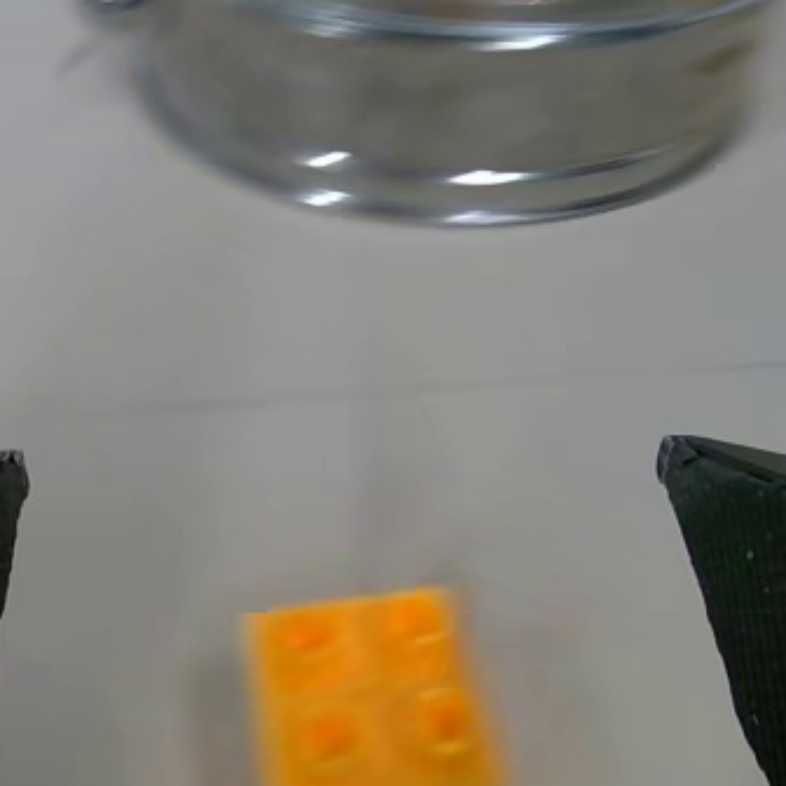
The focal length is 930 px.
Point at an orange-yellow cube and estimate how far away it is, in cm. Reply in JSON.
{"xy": [366, 738], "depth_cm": 13.1}
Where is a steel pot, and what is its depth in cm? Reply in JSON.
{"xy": [454, 87], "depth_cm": 25.2}
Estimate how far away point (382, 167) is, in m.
0.271
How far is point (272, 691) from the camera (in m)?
0.136
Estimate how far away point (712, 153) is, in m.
0.301
